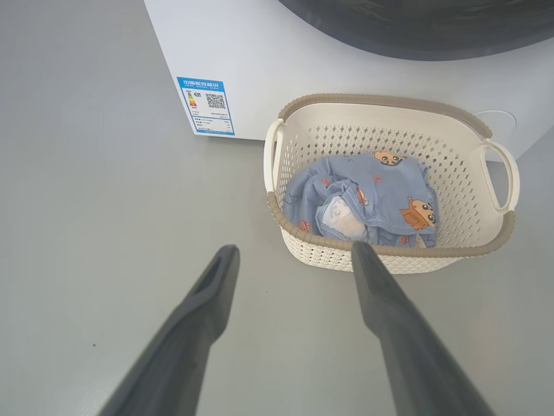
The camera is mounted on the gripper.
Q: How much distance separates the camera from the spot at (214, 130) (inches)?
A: 19.3 inches
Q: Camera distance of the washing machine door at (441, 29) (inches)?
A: 10.2 inches
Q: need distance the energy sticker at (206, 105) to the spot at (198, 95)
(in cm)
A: 2.0 centimetres
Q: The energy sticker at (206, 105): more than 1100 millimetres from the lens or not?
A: no
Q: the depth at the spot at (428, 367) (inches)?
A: 2.3 inches
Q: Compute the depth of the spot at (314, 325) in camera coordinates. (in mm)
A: 379 millimetres
